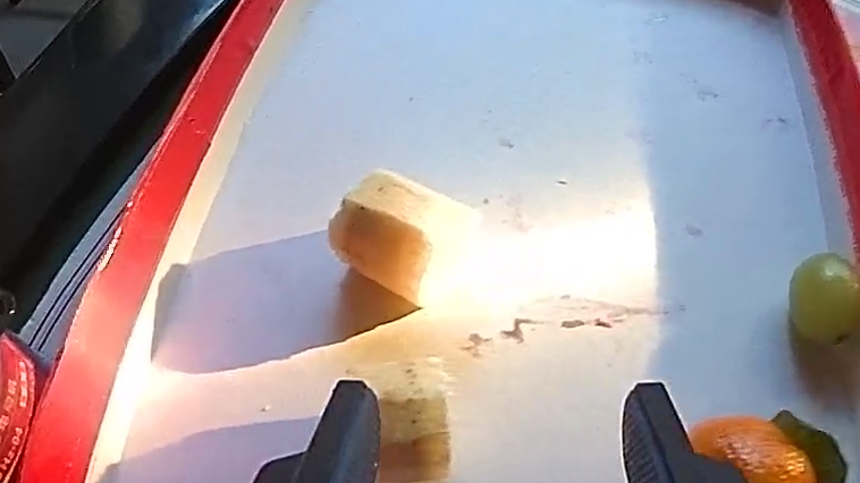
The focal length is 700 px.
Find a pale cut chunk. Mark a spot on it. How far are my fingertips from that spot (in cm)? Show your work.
Where the fingertips would meet: at (499, 400), depth ≈ 13.1 cm
Pale cut chunk: at (397, 232), depth ≈ 15.9 cm
Forward = object depth - fingertip depth = 15.9 - 13.1 = 2.8 cm
Right of the fingertips ≈ -2.3 cm
Down from the fingertips ≈ -3.1 cm
Straight-line distance = √(forward² + right² + down²) = √(2.8² + (-2.3)² + (-3.1)²) = 4.8 cm
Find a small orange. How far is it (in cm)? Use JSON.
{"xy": [782, 479], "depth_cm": 12.4}
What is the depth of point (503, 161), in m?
0.206
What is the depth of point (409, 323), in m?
0.173
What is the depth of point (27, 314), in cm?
16.5
